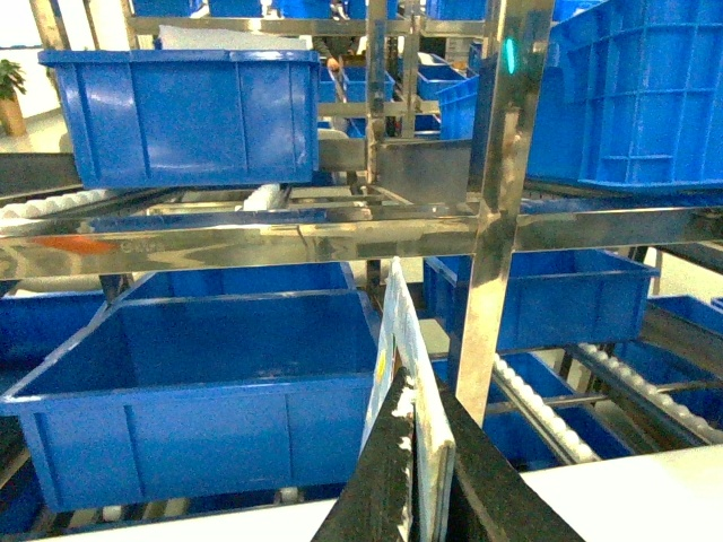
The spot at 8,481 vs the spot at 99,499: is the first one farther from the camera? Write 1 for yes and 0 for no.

1

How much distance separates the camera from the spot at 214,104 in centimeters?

approximately 62.9 cm

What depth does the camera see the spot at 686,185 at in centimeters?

approximately 40.2 cm

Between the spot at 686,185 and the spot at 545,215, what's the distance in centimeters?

approximately 12.7 cm

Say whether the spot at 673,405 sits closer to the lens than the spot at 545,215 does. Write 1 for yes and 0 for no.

0

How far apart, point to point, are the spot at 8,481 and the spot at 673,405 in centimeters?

approximately 119.0 cm

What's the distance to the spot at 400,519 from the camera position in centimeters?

approximately 6.1 cm

